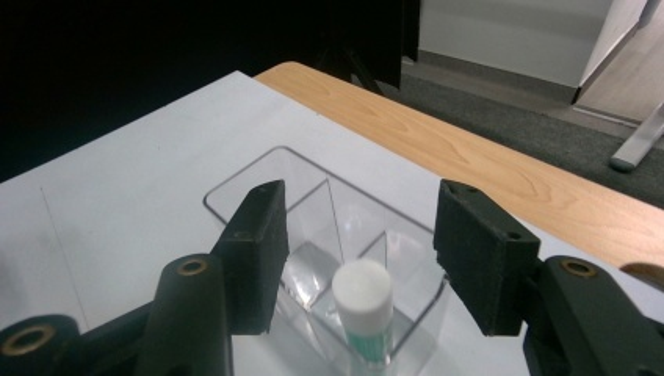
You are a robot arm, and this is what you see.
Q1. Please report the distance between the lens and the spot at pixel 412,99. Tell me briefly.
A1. 61.3 inches, roughly.

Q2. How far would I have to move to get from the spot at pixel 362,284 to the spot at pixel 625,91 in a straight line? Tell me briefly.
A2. About 68.8 inches.

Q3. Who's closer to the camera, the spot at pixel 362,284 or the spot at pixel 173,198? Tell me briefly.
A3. The spot at pixel 362,284 is closer.

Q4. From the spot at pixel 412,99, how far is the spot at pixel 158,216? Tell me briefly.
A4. About 55.7 inches apart.

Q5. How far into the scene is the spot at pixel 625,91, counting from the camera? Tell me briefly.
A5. It's roughly 53.6 inches from the lens.

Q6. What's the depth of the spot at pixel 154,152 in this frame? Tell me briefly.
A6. Its depth is about 15.9 inches.

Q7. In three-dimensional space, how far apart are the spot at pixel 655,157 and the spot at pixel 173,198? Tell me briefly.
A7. They're about 58.0 inches apart.

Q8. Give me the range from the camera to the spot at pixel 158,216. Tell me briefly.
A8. 12.9 inches from the camera.

